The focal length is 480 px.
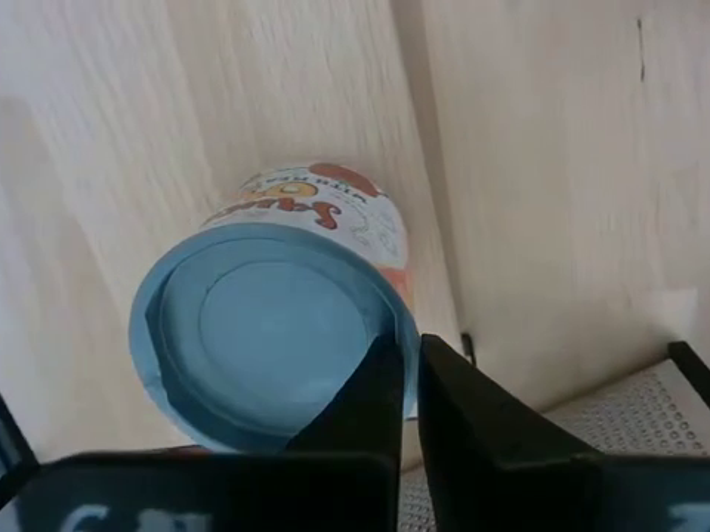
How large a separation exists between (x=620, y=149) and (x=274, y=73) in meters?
0.130

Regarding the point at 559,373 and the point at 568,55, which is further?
the point at 559,373

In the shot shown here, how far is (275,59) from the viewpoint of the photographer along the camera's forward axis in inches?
5.76

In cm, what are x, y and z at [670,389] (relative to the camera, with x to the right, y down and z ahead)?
(12.0, 4.7, 17.8)

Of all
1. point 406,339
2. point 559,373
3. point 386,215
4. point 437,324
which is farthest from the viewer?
point 559,373

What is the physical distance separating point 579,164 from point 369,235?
116mm

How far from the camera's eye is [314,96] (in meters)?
0.148

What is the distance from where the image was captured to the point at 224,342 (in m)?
0.114

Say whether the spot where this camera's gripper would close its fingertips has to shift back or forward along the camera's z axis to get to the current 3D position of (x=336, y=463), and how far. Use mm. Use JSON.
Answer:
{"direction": "back", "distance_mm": 74}

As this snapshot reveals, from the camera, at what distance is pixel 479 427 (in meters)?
0.064

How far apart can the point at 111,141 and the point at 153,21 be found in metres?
0.041

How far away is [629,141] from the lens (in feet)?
0.585

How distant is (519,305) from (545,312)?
0.037 ft

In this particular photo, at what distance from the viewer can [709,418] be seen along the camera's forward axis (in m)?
0.157

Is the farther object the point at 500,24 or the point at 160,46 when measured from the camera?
the point at 500,24

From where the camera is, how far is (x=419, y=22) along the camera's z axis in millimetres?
177

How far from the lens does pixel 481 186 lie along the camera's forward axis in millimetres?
192

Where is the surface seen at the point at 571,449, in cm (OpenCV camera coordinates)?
(2.7, 2.3, 5.8)

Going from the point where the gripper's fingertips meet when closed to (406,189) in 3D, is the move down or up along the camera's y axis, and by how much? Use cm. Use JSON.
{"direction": "up", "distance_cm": 4.4}

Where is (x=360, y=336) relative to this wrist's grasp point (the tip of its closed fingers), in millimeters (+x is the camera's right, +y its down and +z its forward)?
(-10, -4, 0)

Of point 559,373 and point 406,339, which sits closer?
point 406,339

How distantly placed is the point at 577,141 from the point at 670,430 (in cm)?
11.0

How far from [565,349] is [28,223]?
0.730 feet

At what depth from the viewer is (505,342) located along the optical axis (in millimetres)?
212

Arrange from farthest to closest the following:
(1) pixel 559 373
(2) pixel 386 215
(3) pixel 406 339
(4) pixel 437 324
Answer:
1. (1) pixel 559 373
2. (4) pixel 437 324
3. (2) pixel 386 215
4. (3) pixel 406 339

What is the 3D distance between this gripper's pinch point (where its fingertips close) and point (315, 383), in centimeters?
2.3

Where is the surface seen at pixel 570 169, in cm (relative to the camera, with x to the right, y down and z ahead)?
(8.4, -3.8, 18.5)
